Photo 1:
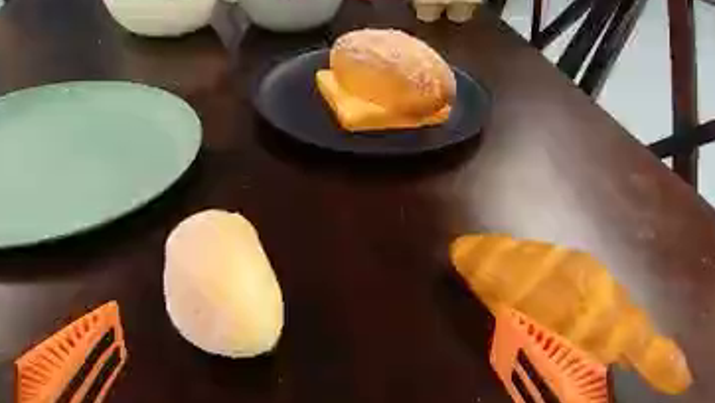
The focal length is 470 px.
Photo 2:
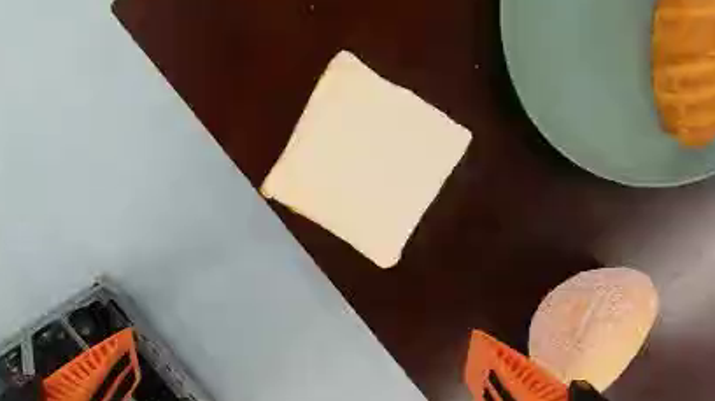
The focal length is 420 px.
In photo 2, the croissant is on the right.
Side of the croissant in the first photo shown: right.
